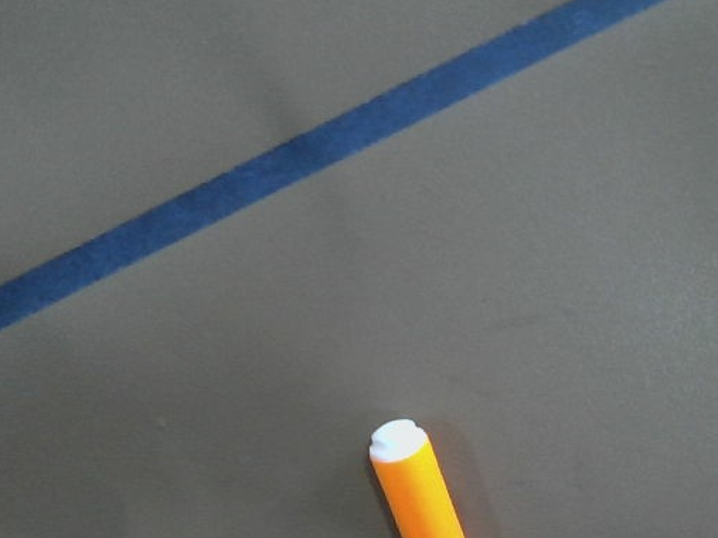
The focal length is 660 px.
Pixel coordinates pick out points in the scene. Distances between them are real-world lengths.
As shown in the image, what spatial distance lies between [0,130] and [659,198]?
0.17 metres

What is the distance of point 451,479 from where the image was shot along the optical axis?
7.05 inches

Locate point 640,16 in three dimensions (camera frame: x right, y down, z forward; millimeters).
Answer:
(71, -64, 166)

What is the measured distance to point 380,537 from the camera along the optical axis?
18.0 cm

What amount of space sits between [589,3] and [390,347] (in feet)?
0.33

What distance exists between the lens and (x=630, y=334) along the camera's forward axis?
0.17 m

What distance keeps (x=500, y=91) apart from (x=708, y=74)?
0.05 metres

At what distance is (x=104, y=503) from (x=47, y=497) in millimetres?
15

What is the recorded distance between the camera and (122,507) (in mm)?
178

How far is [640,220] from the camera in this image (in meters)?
0.17

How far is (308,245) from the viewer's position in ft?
0.56

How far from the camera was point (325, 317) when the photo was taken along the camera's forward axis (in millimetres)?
173

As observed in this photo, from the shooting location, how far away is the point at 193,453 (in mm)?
177

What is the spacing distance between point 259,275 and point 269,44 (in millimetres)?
57

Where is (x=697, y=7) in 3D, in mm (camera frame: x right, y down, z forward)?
(85, -66, 166)

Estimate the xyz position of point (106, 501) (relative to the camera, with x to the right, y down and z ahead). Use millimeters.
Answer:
(-68, 63, 178)

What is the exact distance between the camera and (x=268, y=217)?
17.0cm

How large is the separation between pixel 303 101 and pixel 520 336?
8.3cm
